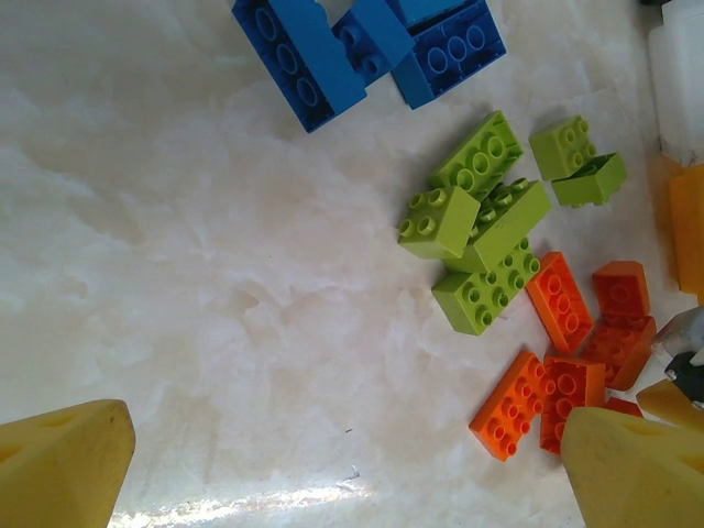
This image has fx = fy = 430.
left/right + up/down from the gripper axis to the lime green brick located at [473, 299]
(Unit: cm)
It's 6.9 centimetres right and 4.8 centimetres down in the gripper's frame.
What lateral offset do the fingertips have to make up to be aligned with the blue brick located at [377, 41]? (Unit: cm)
Something like 1.3 centimetres right.
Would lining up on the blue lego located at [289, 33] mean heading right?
nope
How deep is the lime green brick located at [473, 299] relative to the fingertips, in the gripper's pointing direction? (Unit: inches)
I'd say 5.4 inches.
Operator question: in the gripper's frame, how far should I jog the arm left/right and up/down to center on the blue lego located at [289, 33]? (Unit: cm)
To line the gripper up with the blue lego located at [289, 33] in its own frame, it should move 2.4 centimetres left and 8.1 centimetres up.
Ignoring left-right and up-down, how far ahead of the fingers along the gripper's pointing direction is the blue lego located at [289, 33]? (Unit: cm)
12.7 centimetres along the approach axis.
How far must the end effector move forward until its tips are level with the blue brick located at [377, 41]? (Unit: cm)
Approximately 14.8 centimetres.
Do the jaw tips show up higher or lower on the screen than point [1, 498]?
The jaw tips are higher in the image.
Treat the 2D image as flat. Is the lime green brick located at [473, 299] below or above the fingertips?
The lime green brick located at [473, 299] appears above the fingertips in the 2D image.
